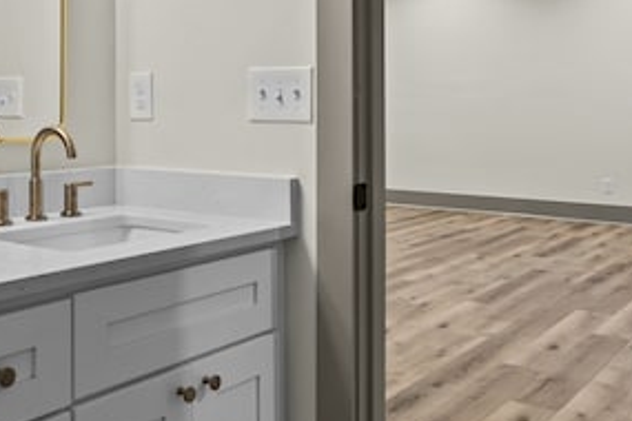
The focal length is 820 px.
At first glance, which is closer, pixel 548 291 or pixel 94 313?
pixel 94 313

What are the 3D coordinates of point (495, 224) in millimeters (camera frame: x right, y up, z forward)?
(1527, -97, 7623)

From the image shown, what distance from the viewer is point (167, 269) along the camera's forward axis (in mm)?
1457

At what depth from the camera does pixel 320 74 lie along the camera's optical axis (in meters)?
1.75

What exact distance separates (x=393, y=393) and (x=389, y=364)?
0.33 m

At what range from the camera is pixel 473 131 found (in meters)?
8.36

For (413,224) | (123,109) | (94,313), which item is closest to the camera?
(94,313)

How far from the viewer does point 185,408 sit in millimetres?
1525

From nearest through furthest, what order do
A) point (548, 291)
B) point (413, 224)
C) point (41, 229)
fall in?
1. point (41, 229)
2. point (548, 291)
3. point (413, 224)

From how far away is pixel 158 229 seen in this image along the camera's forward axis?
1.87m

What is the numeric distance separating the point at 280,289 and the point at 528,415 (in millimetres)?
1562

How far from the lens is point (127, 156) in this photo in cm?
209

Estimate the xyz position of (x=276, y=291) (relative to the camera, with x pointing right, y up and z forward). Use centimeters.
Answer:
(-9, -17, 179)

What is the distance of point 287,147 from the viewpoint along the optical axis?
1.83 m

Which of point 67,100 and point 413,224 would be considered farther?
point 413,224

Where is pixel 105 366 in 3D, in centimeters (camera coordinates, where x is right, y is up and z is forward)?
(-35, -26, 135)

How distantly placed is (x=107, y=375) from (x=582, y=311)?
143 inches

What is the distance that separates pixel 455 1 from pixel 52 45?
22.5 ft

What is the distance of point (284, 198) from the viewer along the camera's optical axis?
180 cm

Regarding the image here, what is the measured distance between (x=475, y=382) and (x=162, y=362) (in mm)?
2116

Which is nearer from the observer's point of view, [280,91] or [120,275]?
[120,275]

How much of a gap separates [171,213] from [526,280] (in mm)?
3729

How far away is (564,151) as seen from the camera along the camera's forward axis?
311 inches
